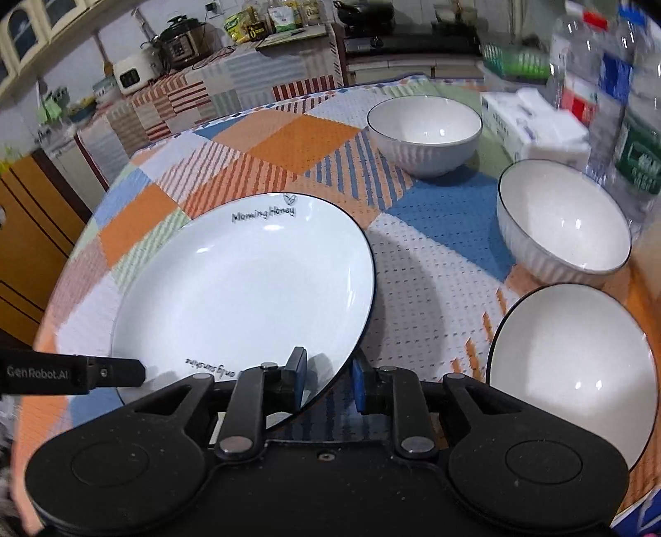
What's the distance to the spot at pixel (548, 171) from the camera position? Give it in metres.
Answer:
0.195
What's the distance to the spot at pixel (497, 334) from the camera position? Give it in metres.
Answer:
0.133
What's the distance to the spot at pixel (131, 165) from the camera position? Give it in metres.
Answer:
0.504
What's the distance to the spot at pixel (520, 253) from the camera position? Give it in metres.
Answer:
0.178
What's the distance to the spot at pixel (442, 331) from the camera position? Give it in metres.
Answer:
0.201
